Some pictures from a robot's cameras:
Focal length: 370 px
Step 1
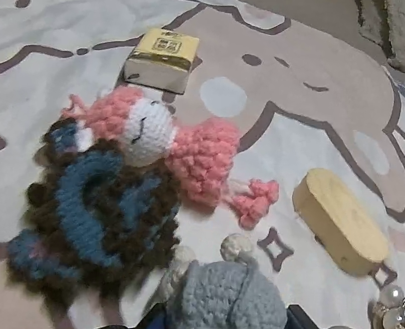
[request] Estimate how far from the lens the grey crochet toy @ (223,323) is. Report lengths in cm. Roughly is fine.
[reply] 12 cm.
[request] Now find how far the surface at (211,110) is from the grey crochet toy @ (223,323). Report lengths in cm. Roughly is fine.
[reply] 22 cm.
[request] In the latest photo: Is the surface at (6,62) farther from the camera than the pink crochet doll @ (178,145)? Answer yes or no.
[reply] Yes.
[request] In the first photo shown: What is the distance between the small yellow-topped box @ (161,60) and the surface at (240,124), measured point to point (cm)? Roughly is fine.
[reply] 9 cm.
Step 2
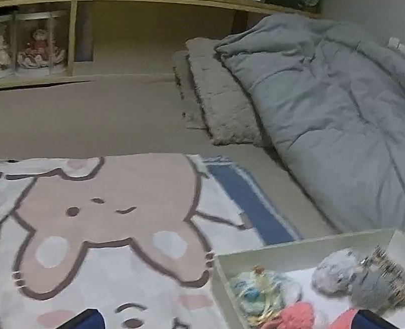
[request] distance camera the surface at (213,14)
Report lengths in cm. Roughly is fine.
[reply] 141 cm.
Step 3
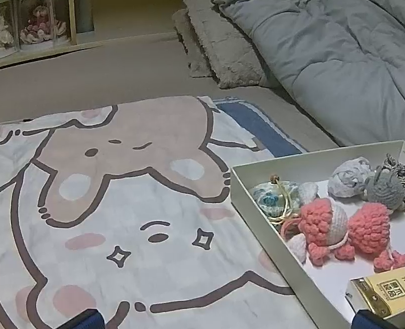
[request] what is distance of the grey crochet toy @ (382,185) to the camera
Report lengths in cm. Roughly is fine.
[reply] 43 cm.
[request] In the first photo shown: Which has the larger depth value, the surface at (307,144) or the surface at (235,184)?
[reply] The surface at (307,144).
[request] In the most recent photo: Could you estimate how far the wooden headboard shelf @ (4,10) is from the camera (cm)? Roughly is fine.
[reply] 107 cm.
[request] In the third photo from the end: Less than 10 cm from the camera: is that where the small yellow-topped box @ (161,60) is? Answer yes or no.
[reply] No.
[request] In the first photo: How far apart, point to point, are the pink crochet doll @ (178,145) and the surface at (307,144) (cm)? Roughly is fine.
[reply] 15 cm.
